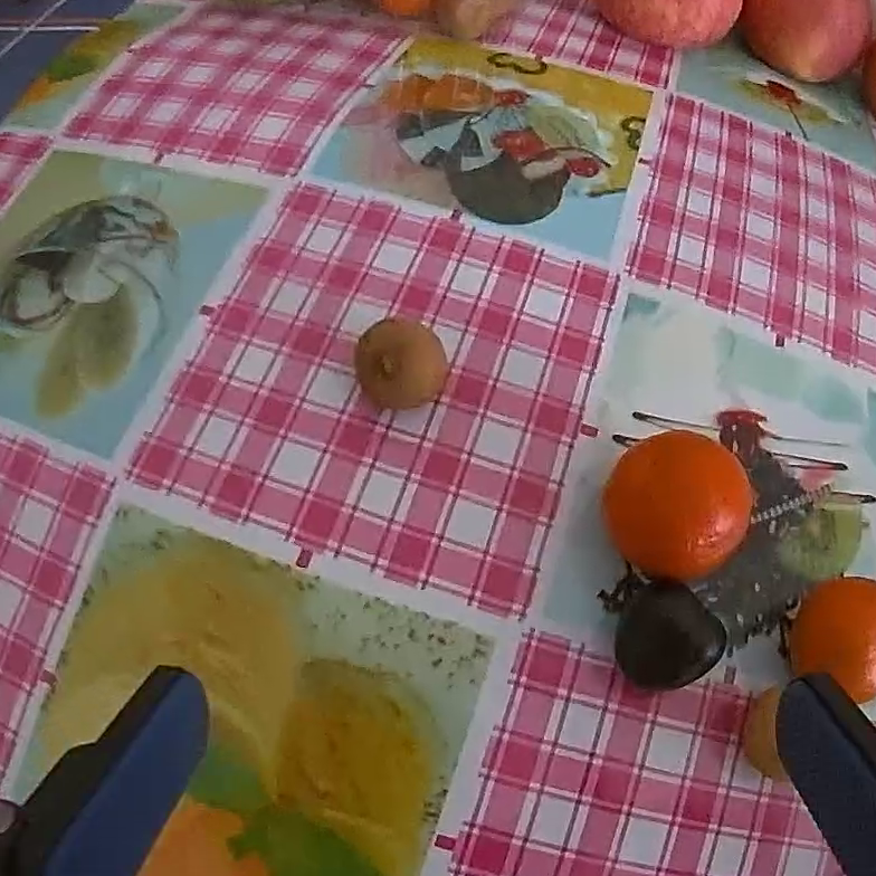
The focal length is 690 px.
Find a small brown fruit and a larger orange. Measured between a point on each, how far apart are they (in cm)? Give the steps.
Small brown fruit: pixel (402, 363), depth ≈ 18.1 cm
Larger orange: pixel (675, 494), depth ≈ 16.5 cm
Offset across the image ≈ 7.7 cm
Depth offset = 18.1 - 16.5 = 1.6 cm
Distance = √(offset across the image² + depth offset²) = √(7.7² + 1.6²) = 7.9 cm
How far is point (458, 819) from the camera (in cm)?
15.8
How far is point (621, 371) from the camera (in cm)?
21.3
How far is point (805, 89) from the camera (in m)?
0.302
